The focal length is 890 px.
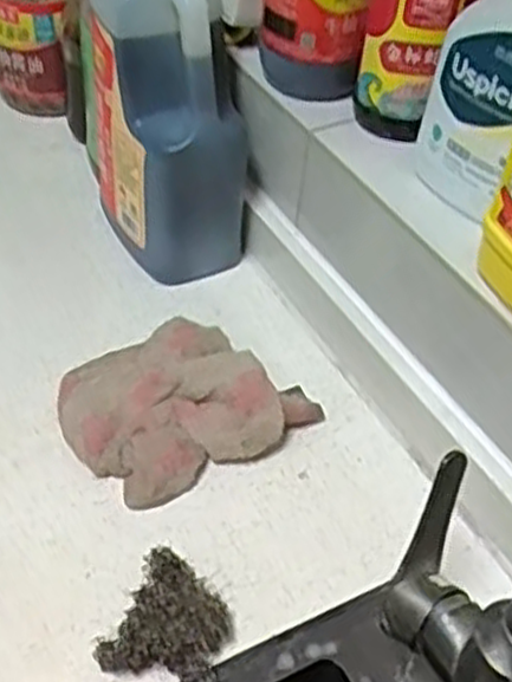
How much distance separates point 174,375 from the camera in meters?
0.609

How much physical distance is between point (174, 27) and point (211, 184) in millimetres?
117

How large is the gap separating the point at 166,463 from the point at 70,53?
1.475ft

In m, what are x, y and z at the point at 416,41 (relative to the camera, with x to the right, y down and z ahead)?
(0.104, -0.195, 0.596)

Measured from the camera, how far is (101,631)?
50.5 cm

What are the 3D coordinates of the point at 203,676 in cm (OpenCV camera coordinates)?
(-2.9, 18.9, 49.1)

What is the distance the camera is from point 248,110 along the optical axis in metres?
0.715

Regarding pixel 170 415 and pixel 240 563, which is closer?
pixel 240 563

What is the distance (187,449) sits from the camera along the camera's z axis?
22.95 inches

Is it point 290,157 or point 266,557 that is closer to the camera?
point 266,557

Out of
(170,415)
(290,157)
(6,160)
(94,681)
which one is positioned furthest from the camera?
(6,160)

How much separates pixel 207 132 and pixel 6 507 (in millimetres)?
301

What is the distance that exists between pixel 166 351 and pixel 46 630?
0.219 meters

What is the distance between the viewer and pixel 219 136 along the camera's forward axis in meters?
0.660

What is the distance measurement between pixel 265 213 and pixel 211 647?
348 mm

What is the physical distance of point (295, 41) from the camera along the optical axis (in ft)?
2.161

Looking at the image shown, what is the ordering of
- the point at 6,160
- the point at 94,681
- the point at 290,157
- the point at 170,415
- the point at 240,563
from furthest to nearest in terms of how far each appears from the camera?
the point at 6,160 > the point at 290,157 > the point at 170,415 > the point at 240,563 > the point at 94,681

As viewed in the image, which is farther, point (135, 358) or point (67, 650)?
point (135, 358)

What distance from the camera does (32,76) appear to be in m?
0.903

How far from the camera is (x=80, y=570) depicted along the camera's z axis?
1.760ft

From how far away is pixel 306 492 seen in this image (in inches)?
23.34

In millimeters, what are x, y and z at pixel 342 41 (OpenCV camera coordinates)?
(61, -213, 645)

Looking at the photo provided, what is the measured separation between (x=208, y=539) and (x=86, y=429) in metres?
0.111
